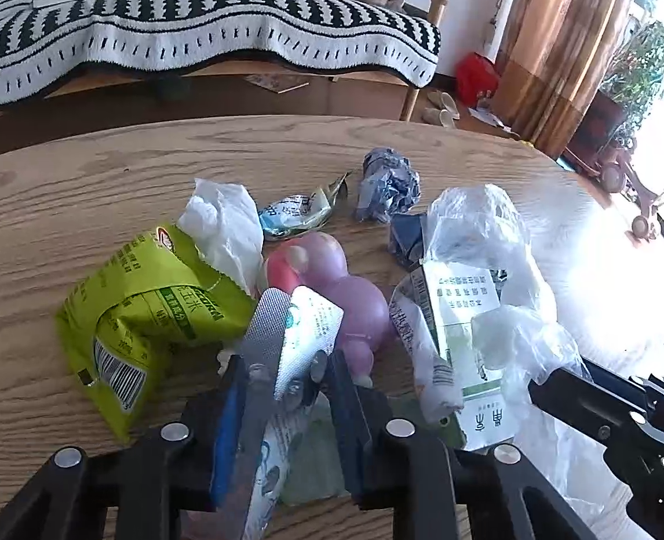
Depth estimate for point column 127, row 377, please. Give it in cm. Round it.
11 cm
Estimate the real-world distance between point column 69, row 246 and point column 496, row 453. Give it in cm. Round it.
23 cm
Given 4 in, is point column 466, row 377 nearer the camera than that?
no
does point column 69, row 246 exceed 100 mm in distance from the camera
yes
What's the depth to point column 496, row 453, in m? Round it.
0.07 m
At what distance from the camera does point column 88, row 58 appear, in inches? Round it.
21 in
